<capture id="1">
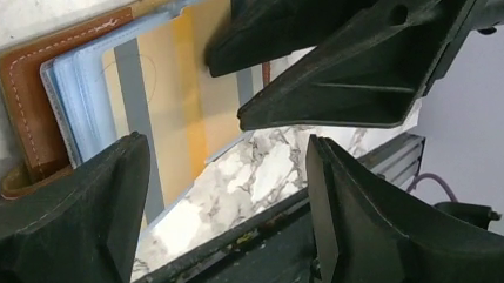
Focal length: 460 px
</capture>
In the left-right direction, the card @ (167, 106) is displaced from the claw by 2.9 centimeters left.
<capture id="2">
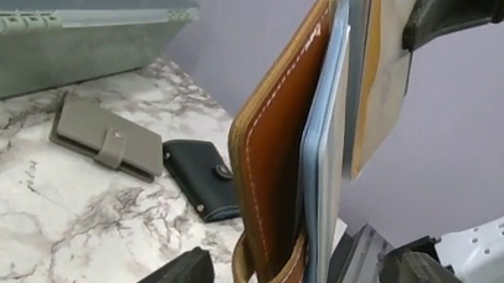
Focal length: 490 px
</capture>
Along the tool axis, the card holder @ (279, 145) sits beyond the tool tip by 0.6 centimeters.
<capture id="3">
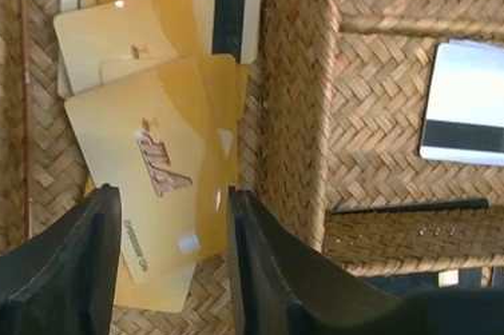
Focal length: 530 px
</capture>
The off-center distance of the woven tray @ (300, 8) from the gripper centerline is 4.1 centimeters right.
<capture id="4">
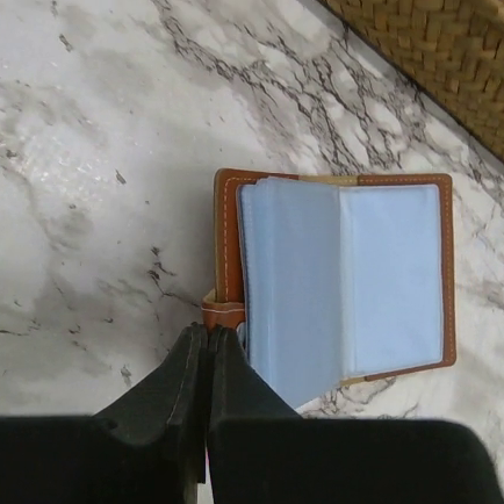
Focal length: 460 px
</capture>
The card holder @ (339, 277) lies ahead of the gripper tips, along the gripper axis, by 4.1 centimeters.
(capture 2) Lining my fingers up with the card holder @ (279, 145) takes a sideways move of 0.5 centimeters left.
